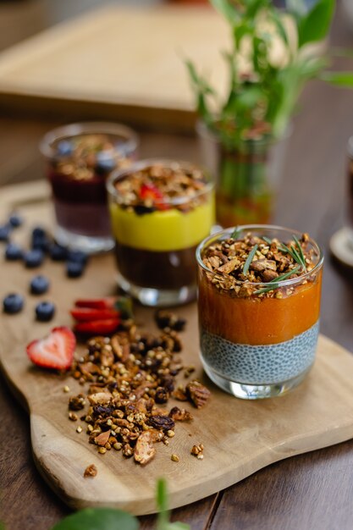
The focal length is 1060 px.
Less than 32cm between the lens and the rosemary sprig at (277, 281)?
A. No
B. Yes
A.
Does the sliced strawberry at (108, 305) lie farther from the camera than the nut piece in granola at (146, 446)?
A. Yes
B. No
A.
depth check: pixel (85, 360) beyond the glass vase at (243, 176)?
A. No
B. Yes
A.
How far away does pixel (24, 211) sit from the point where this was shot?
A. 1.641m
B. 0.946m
B.
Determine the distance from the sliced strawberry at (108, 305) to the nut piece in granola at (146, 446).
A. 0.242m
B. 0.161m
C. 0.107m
B.
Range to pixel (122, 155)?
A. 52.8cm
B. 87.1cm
B.
